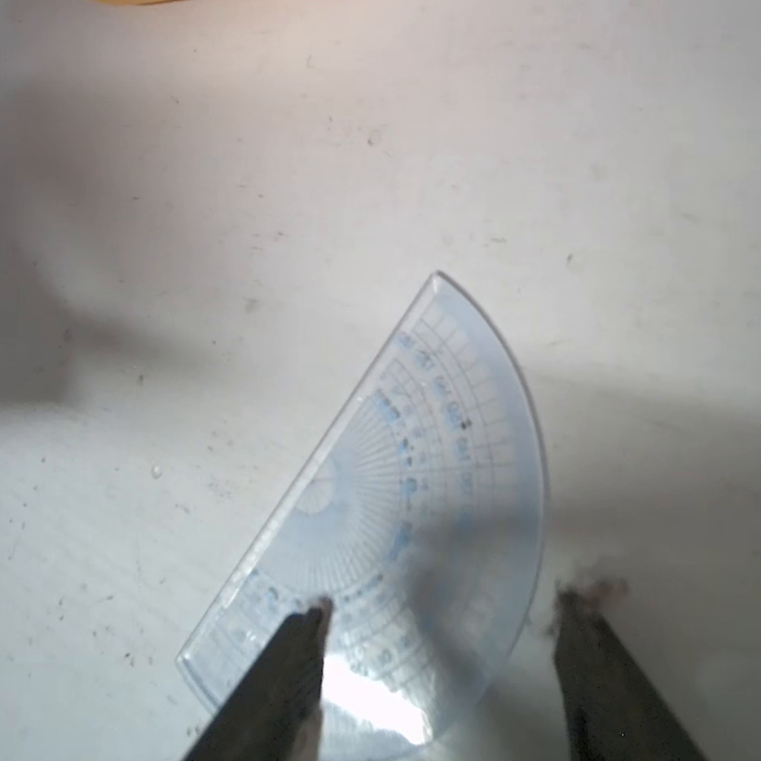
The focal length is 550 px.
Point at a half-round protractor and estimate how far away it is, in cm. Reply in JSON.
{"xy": [404, 529], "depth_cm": 11.5}
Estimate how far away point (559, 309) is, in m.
0.109
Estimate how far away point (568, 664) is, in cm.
9.2
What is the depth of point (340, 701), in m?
0.115
